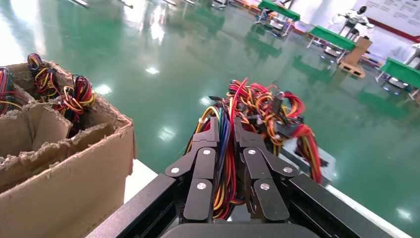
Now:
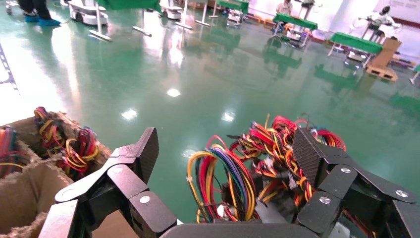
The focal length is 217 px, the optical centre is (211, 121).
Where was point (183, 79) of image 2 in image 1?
[163, 56]
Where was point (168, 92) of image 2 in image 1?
[147, 68]
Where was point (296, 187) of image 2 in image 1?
[262, 123]
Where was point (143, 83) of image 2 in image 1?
[123, 55]
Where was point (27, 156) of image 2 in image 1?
[23, 98]
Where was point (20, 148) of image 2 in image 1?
[16, 90]
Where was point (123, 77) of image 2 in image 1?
[102, 47]
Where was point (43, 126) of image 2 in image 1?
[38, 73]
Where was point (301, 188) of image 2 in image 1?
[266, 124]
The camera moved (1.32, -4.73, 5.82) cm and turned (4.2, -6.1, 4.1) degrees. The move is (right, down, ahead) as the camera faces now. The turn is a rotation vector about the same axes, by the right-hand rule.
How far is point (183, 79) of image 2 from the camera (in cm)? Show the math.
Same point in image 1: (163, 56)
Lens distortion: small
Without the rotation = (163, 56) rotated by (-4.2, 6.1, -4.1) degrees = (184, 77)
Parallax in y = 77 - 79 = -2 px, too small to triangulate
Depth by eye ≈ 257.2 cm
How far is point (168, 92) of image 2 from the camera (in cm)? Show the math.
Same point in image 1: (147, 68)
Lens distortion: small
Without the rotation = (147, 68) rotated by (-4.2, 6.1, -4.1) degrees = (169, 89)
Parallax in y = 89 - 92 = -3 px, too small to triangulate
Depth by eye ≈ 228.0 cm
